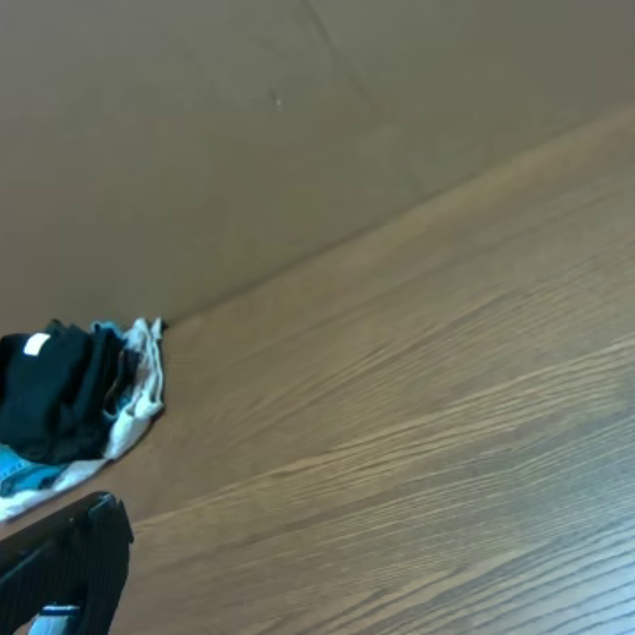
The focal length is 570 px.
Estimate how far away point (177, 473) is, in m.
0.735
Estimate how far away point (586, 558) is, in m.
0.429
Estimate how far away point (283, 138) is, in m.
0.774
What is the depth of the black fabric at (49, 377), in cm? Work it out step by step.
Physical size ≈ 19.0 cm
Edge pixels: (22, 455), (67, 327)
Size in the image = √((67 - 22)² + (455 - 327)²) = 136 px
Distance from the camera = focal length × physical size / size in the image = 570 × 19.0 / 136 = 79.6 cm
